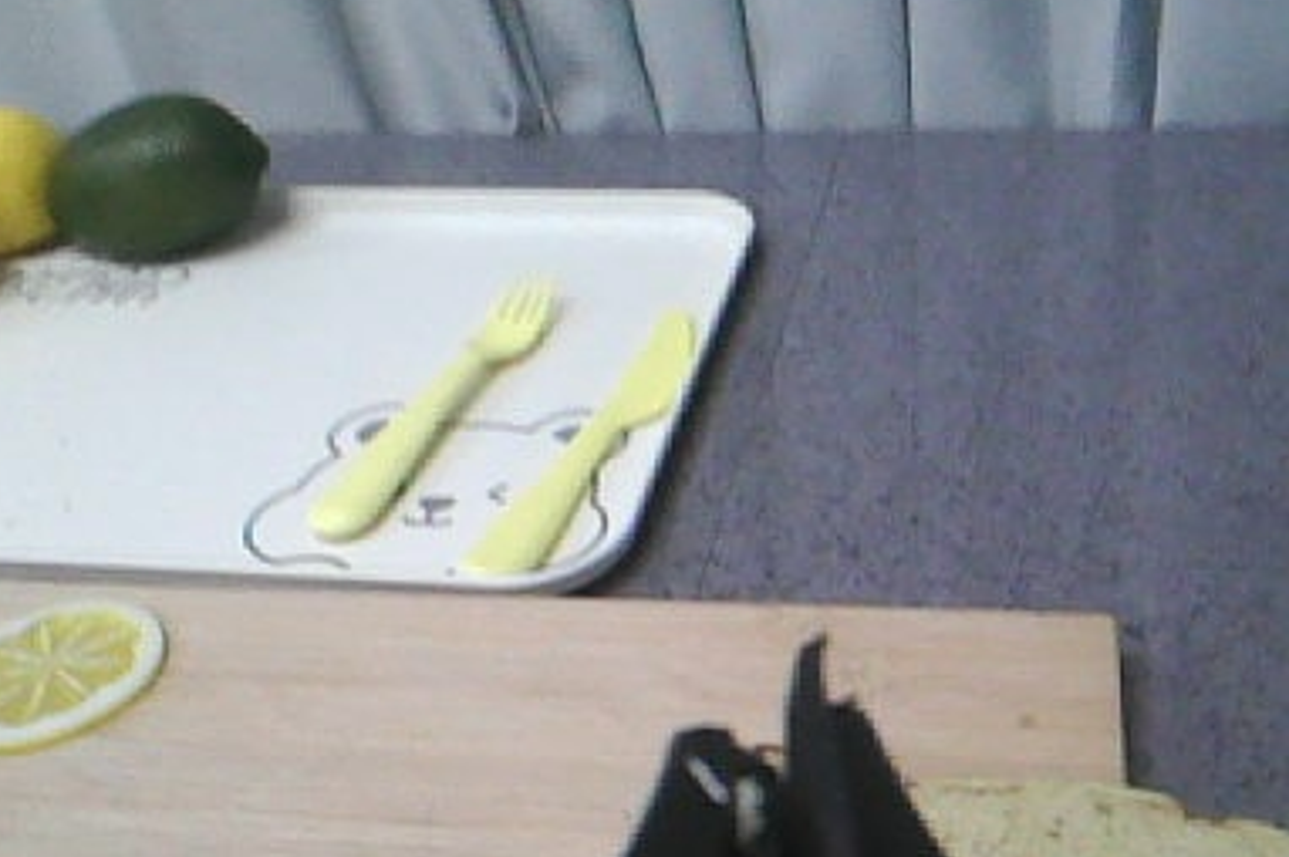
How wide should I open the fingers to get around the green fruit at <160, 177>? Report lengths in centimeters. My estimate is 8.7 centimeters.
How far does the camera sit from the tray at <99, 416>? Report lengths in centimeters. Around 59.2 centimeters.
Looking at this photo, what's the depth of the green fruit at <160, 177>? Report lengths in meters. About 0.663 meters.
